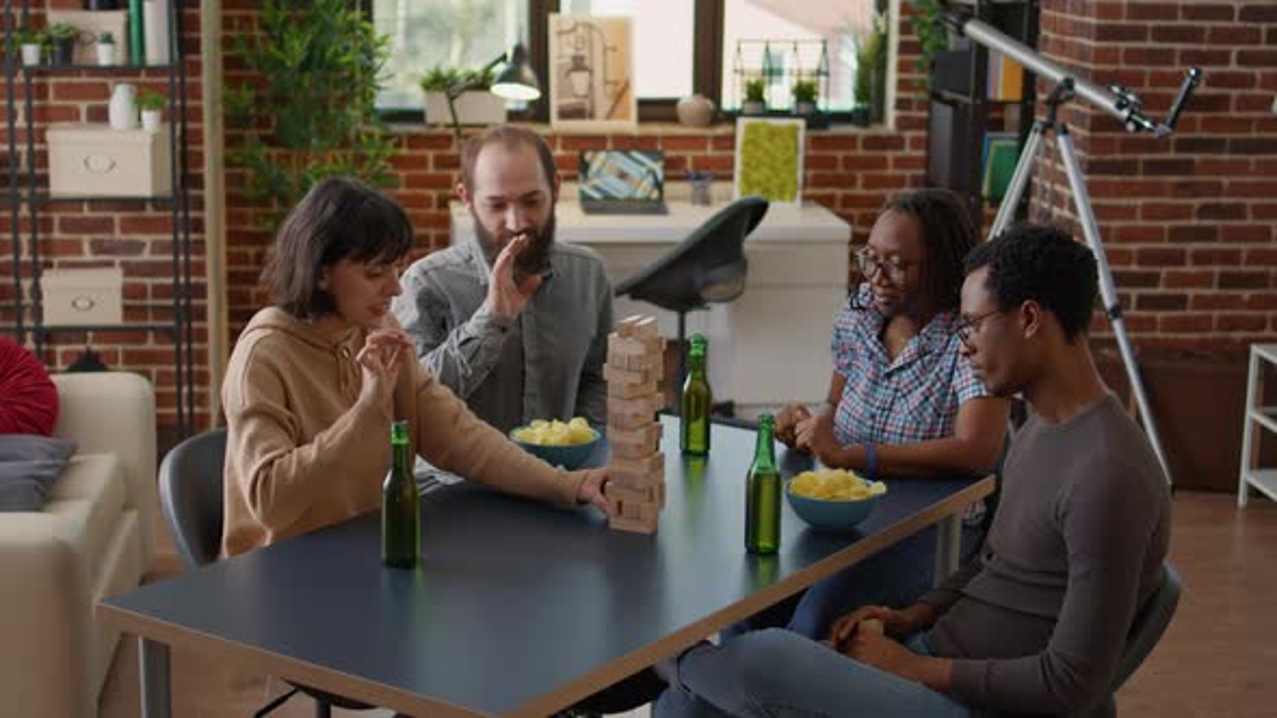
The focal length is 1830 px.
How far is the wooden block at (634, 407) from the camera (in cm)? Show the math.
Opposite edges: (607, 408), (663, 405)
Real size ≈ 8.7 cm
Apparent size = √((663 - 607)² + (408 - 405)²) = 56 px
Depth = focal length × real size / apparent size = 1830 × 8.7 / 56 = 284.3 cm
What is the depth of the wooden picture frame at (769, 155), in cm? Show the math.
Opposite edges: (770, 117), (770, 202)
Real size ≈ 30.6 cm
Apparent size = 202 - 117 = 85 px
Depth = focal length × real size / apparent size = 1830 × 30.6 / 85 = 658.8 cm
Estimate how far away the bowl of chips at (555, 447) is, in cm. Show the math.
Opposite edges: (511, 439), (601, 433)
Real size ≈ 16.0 cm
Apparent size = √((601 - 511)² + (439 - 433)²) = 90 px
Depth = focal length × real size / apparent size = 1830 × 16.0 / 90 = 325.3 cm
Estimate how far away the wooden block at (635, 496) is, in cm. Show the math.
Opposite edges: (606, 493), (665, 495)
Real size ≈ 9.4 cm
Apparent size = √((665 - 606)² + (495 - 493)²) = 59 px
Depth = focal length × real size / apparent size = 1830 × 9.4 / 59 = 291.6 cm
